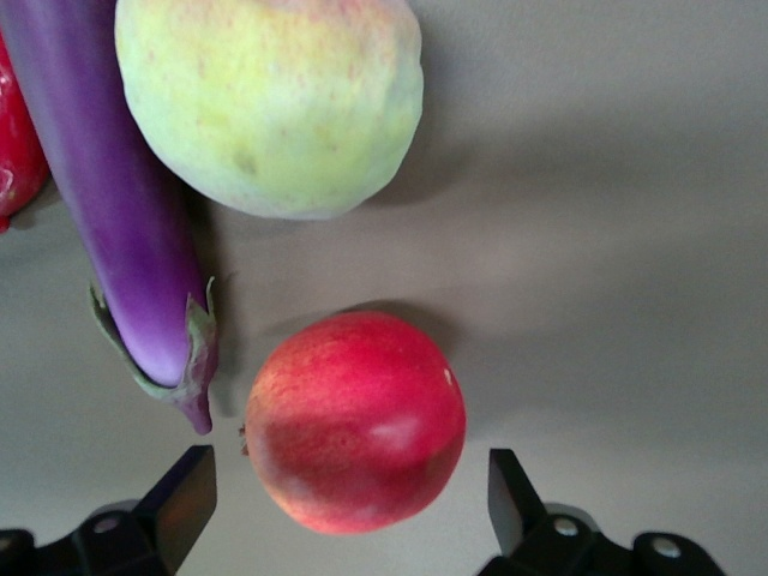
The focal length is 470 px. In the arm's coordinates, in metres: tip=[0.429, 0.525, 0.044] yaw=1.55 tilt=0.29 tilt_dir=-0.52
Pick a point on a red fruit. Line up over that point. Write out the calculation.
Red fruit: pixel (355, 420)
Where the gripper would land: (356, 458)
Offset right in the picture ≈ 0.002 m
Offset up in the picture ≈ 0.026 m
Picture right, in the arm's axes = (cos(yaw), sin(yaw)) = (cos(1.55), sin(1.55)) = (0.021, 1.000)
Picture up, in the arm's axes = (-sin(yaw), cos(yaw)) = (-1.000, 0.021)
Move = offset right · picture right + offset up · picture up = 0.002 · (0.021, 1.000) + 0.026 · (-1.000, 0.021) = (-0.026, 0.003) m
New position = tip + move = (0.429, 0.525) + (-0.026, 0.003) = (0.403, 0.528) m
Distance to move = √((-0.026)² + 0.003²) = 0.026 m
Lined up before the move (within 0.02 m)? 0.026 ≥ 0.02, so no
